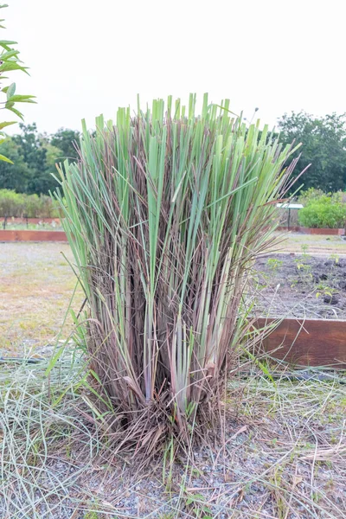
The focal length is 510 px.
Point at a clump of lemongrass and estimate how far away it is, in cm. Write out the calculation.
Location: (168, 256)
Edge pixels: (147, 448), (191, 95)
Apparent span = sqrt((191 - 147)^2 + (448 - 95)^2) = 356 px
Actual span ≈ 90.0 cm
Distance from the camera = focal length * actual span / apparent span = 510 * 90.0 / 356 = 128.9 cm
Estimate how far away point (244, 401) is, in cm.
133.8
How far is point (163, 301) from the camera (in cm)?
128.2
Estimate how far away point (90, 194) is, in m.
1.285
